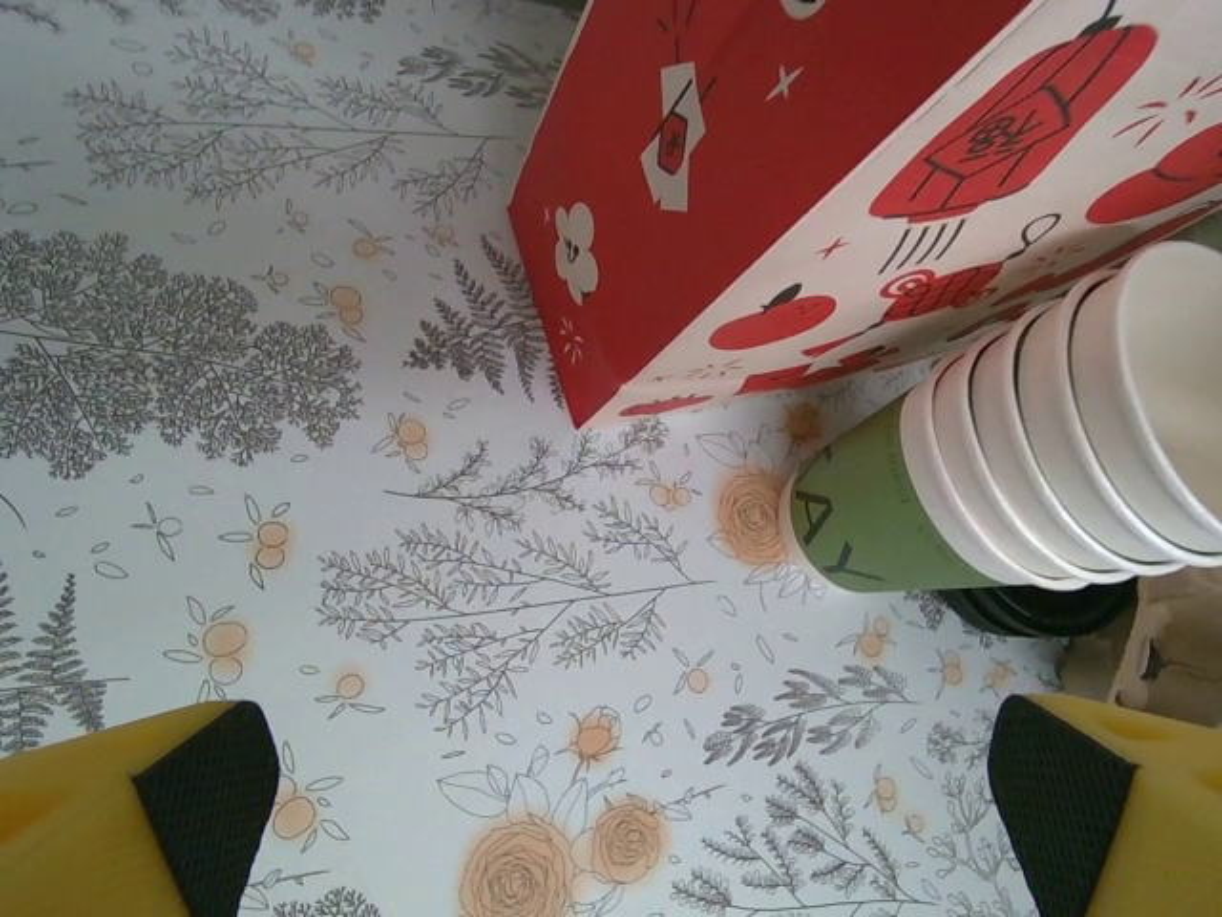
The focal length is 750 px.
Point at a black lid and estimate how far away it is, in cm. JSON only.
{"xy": [1007, 610], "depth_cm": 33.1}
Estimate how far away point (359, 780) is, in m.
0.245
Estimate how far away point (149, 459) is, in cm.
25.0
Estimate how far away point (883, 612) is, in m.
0.344
